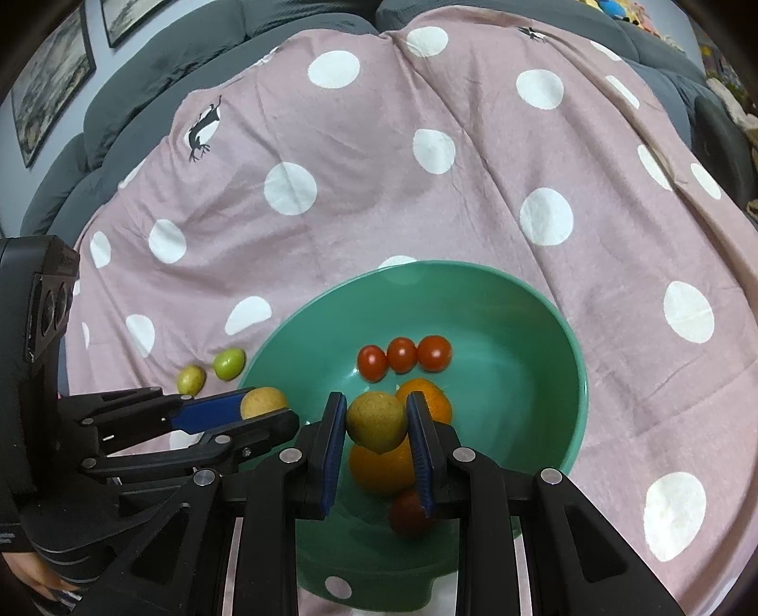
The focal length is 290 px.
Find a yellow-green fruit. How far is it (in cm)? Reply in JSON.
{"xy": [377, 422], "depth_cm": 10.5}
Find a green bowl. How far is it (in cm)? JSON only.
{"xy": [514, 384], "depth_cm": 19.2}
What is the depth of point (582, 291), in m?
0.238
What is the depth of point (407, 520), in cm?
13.4
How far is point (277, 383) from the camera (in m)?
0.206
